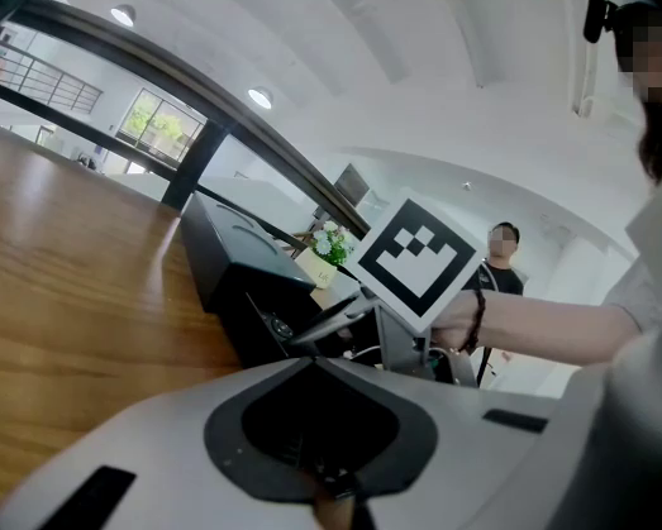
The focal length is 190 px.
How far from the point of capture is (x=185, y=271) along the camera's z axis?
19.8cm

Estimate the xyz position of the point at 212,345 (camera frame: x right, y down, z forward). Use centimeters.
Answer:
(-10.5, 7.4, 14.3)

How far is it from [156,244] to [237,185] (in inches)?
75.15

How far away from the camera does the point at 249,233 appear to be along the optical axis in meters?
0.293

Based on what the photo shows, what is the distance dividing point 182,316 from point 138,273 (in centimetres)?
6.7

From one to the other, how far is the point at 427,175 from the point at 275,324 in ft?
11.953

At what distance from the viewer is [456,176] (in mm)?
1773

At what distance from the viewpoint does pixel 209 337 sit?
0.149 m

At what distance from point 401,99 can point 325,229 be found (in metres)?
3.040

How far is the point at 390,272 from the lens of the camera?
0.369ft

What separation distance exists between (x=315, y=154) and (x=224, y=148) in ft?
9.199

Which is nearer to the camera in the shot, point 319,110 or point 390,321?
point 390,321

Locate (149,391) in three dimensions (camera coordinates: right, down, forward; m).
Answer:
(-0.109, 0.079, 0.073)

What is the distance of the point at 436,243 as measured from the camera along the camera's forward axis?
10.5 centimetres

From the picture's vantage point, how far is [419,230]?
0.108 m

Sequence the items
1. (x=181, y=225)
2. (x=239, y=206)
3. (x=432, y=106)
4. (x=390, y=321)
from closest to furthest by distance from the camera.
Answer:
1. (x=390, y=321)
2. (x=181, y=225)
3. (x=239, y=206)
4. (x=432, y=106)

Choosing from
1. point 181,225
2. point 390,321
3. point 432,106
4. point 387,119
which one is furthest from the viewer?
point 387,119

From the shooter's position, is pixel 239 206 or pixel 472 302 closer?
pixel 472 302

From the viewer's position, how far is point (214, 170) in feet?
12.468

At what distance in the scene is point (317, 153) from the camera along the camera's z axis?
3.085 m

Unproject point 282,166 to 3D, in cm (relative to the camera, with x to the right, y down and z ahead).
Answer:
(-12.8, -27.4, 48.2)

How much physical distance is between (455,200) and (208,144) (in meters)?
3.713

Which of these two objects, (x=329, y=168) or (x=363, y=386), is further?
(x=329, y=168)
